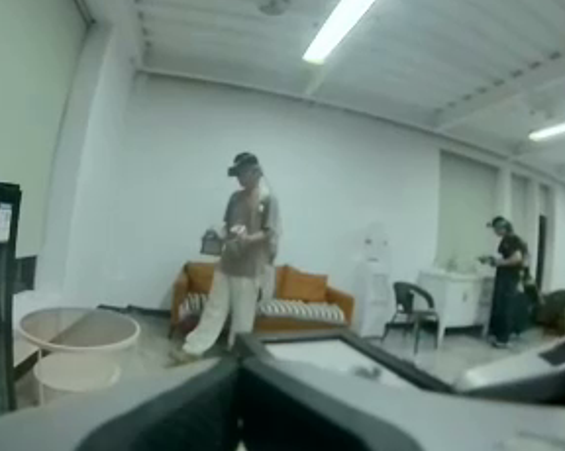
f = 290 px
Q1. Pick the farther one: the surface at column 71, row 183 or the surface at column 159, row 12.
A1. the surface at column 159, row 12

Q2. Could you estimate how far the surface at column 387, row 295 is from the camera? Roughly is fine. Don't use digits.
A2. three hundred forty-five centimetres

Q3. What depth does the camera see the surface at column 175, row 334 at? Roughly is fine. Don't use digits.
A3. two hundred fifty-two centimetres

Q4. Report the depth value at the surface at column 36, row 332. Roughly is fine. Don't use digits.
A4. one hundred seven centimetres

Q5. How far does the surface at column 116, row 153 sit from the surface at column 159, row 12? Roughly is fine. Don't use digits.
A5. one hundred fifty centimetres

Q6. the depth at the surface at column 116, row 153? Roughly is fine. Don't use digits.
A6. two hundred sixty-eight centimetres

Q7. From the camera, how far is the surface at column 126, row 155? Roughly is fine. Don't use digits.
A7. two hundred eighty-six centimetres

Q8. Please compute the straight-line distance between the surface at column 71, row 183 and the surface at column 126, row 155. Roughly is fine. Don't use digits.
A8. one hundred eleven centimetres

